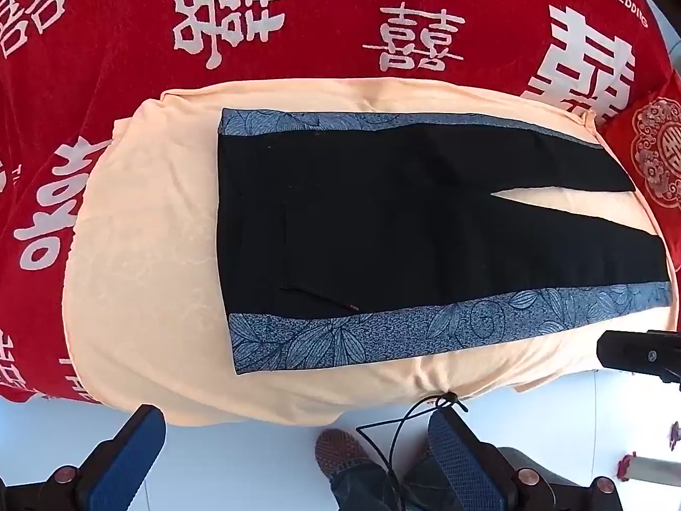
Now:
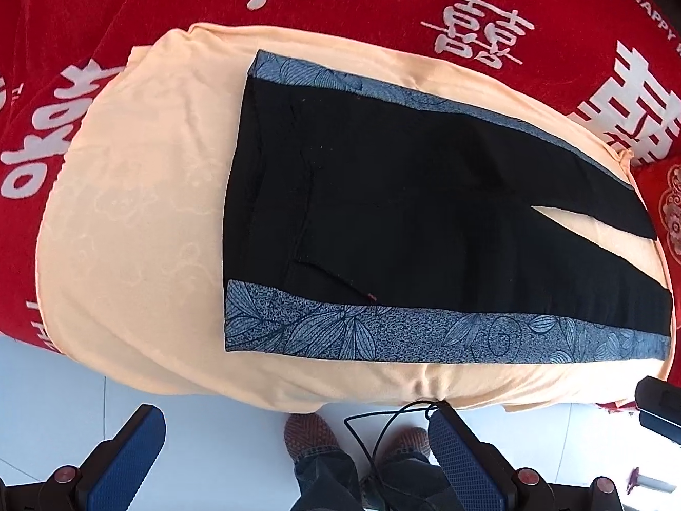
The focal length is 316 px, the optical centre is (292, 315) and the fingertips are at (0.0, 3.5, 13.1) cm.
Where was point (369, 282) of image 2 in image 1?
[349, 294]
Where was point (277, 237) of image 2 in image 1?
[263, 271]
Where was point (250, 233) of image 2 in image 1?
[239, 272]
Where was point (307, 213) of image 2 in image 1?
[285, 246]
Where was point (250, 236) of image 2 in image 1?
[240, 274]
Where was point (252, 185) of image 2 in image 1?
[235, 229]
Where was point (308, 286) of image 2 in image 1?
[294, 307]
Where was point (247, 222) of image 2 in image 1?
[235, 263]
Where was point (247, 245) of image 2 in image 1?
[238, 281]
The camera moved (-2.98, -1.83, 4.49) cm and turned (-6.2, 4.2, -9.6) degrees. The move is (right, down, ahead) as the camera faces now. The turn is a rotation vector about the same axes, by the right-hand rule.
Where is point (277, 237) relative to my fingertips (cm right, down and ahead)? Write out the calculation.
Same point in image 1: (263, 271)
Lens distortion: small
With the camera's turn undone = (263, 271) rotated by (6.2, -4.2, 9.6) degrees = (250, 229)
Parallax in x = 250 - 277 = -27 px
Pixels from centre = 250 - 292 = -42 px
Depth = (focal length * move right - pixels from centre * move ahead) / parallax = (316 * (-2.98) - (-42) * 4.49) / (-27) = (-941.68 - (-188.58)) / (-27) = -753.1 / (-27) = 27.9 cm
Right of the camera ~ -1.3 cm
Down from the camera ~ -7.1 cm
Offset = (right, down, depth) - fingertips = (-1.3, -7.1, 27.9) - (0.0, 3.5, 13.1) = (-1.3, -10.6, 14.8) cm
Between the fingers? no
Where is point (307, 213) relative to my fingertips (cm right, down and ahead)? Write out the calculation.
Same point in image 1: (285, 246)
Lens distortion: small
With the camera's turn undone = (285, 246) rotated by (6.2, -4.2, 9.6) degrees = (276, 207)
Parallax in x = 276 - 307 = -31 px
Pixels from centre = 276 - 292 = -16 px
Depth = (focal length * move right - pixels from centre * move ahead) / parallax = (316 * (-2.98) - (-16) * 4.49) / (-31) = (-941.68 - (-71.84)) / (-31) = -869.84 / (-31) = 28.1 cm
Right of the camera ~ 1.4 cm
Down from the camera ~ -9.4 cm
Offset = (right, down, depth) - fingertips = (1.4, -9.4, 28.1) - (0.0, 3.5, 13.1) = (1.4, -12.9, 15.0) cm
Between the fingers? no
